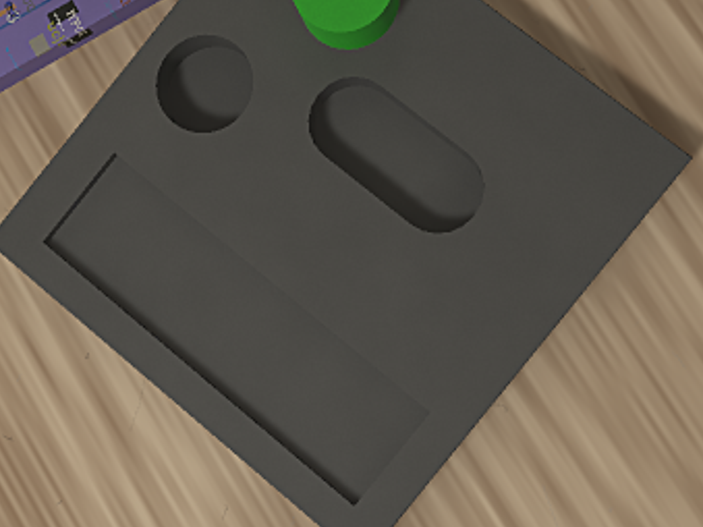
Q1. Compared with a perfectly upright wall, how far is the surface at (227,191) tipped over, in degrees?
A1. around 90 degrees

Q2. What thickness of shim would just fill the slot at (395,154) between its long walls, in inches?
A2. around 1 inch

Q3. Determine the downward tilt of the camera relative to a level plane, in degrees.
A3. around 80 degrees

